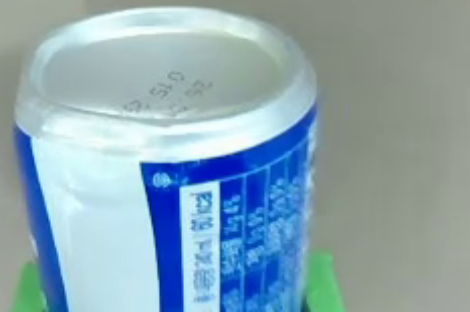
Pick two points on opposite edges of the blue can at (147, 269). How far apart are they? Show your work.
Actual size ~ 4.1 cm
Edges: (39, 269), (305, 269)
Size in the image = 305 - 39 = 266 px
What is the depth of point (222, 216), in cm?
9.5
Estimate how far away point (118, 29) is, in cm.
11.4
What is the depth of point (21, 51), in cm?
14.3
